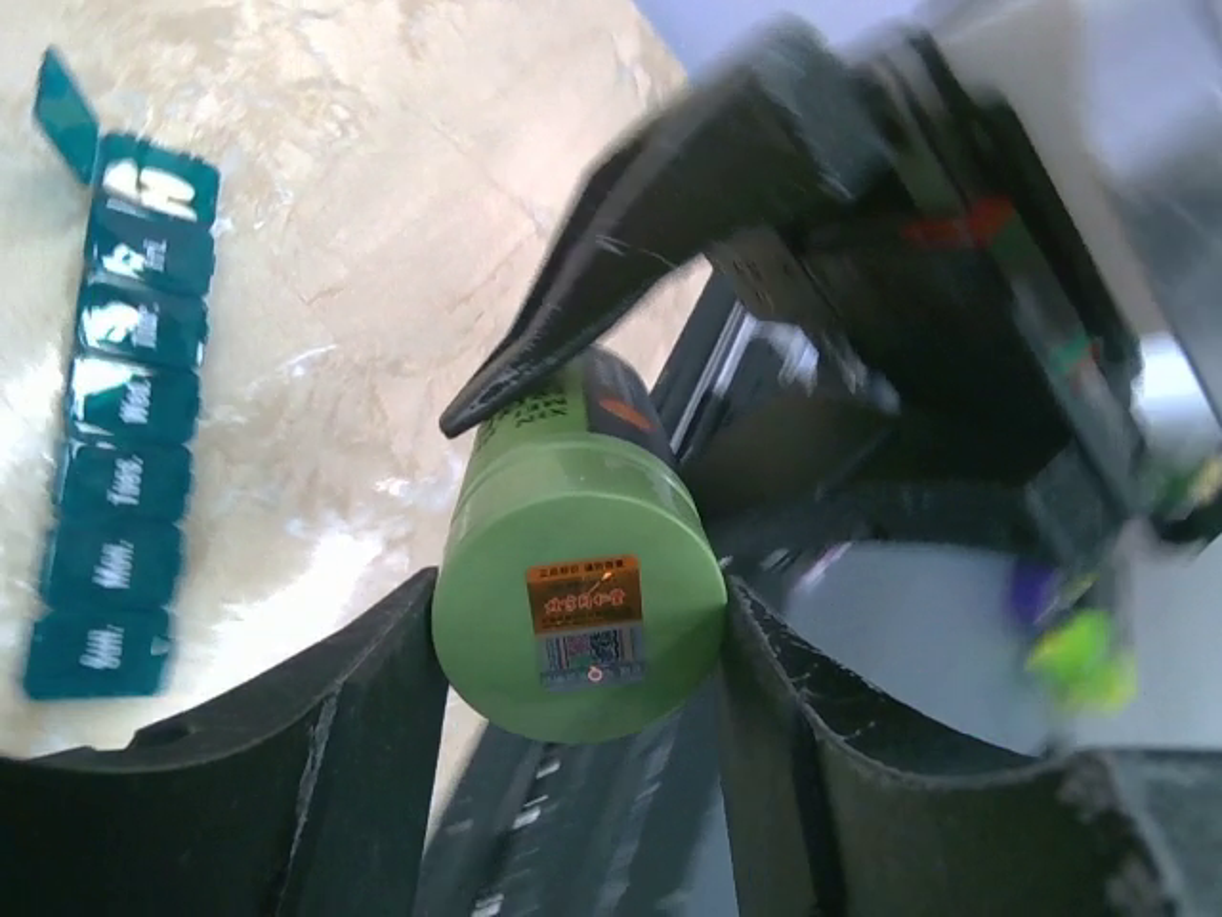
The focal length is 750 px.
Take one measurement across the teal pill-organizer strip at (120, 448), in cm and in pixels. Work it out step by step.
Physical size ≈ 20.1 cm
Opposite edges: (116, 695), (127, 134)
Size in pixels = √((127 − 116)² + (695 − 134)²) = 561 px
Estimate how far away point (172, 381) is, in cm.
26.5
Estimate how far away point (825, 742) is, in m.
0.070
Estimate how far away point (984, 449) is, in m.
0.131
